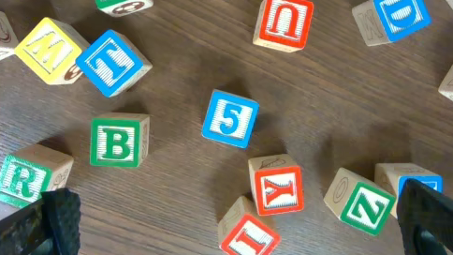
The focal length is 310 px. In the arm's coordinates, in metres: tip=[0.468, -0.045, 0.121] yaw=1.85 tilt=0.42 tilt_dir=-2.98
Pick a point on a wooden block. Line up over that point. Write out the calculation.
Wooden block: pixel (358, 202)
Where the gripper would land: (220, 144)
Error right in the image ≈ 0.092 m
Error up in the image ≈ -0.040 m
Image right, in the arm's axes = (cos(yaw), sin(yaw)) = (cos(1.85), sin(1.85)) = (-0.276, 0.961)
Image up, in the arm's axes = (-sin(yaw), cos(yaw)) = (-0.961, -0.276)
Move = error right · image right + error up · image up = 0.092 · (-0.276, 0.961) + (-0.040) · (-0.961, -0.276) = (0.013, 0.099) m
Target = tip + move = (0.468, -0.045) + (0.013, 0.099) = (0.481, 0.054) m
Distance to move = √(0.013² + 0.099²) = 0.100 m
Already lined up (within 0.02 m)? 0.100 ≥ 0.02, so no
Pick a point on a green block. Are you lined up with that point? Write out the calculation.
Green block: pixel (120, 128)
Where the gripper would land: (220, 144)
Error right in the image ≈ -0.063 m
Error up in the image ≈ 0.010 m
Image right, in the arm's axes = (cos(yaw), sin(yaw)) = (cos(1.85), sin(1.85)) = (-0.276, 0.961)
Image up, in the arm's axes = (-sin(yaw), cos(yaw)) = (-0.961, -0.276)
Move = error right · image right + error up · image up = -0.063 · (-0.276, 0.961) + 0.010 · (-0.961, -0.276) = (0.008, -0.063) m
Target = tip + move = (0.468, -0.045) + (0.008, -0.063) = (0.476, -0.108) m
Distance to move = √(0.008² + (-0.063)²) = 0.064 m
Lined up (within 0.02 m)? 0.064 ≥ 0.02, so no
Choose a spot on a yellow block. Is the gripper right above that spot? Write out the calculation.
Yellow block: pixel (49, 49)
Where the gripper would land: (220, 144)
Error right in the image ≈ -0.105 m
Error up in the image ≈ 0.058 m
Image right, in the arm's axes = (cos(yaw), sin(yaw)) = (cos(1.85), sin(1.85)) = (-0.276, 0.961)
Image up, in the arm's axes = (-sin(yaw), cos(yaw)) = (-0.961, -0.276)
Move = error right · image right + error up · image up = -0.105 · (-0.276, 0.961) + 0.058 · (-0.961, -0.276) = (-0.027, -0.117) m
Target = tip + move = (0.468, -0.045) + (-0.027, -0.117) = (0.441, -0.162) m
Distance to move = √((-0.027)² + (-0.117)²) = 0.120 m
Lined up (within 0.02 m)? 0.120 ≥ 0.02, so no
